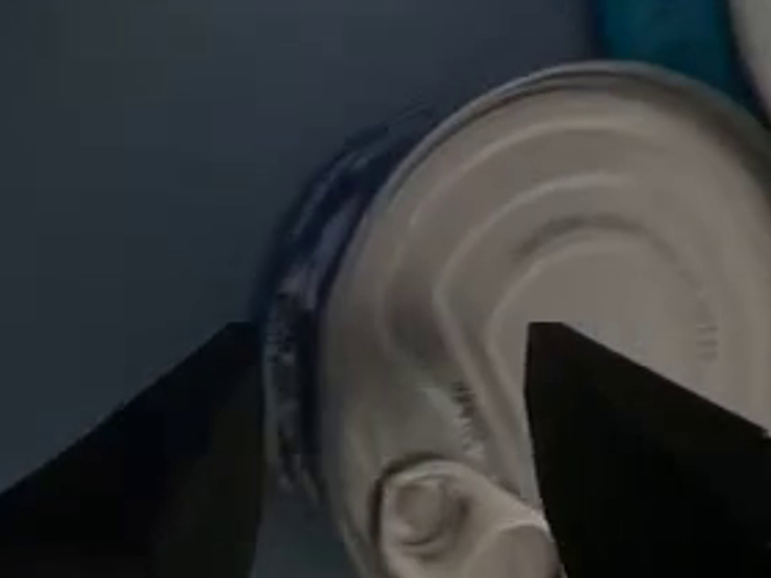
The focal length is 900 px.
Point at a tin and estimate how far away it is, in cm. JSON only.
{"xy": [585, 205], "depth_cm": 11.8}
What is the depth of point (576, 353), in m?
0.09
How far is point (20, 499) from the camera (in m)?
0.06
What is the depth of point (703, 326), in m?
0.12
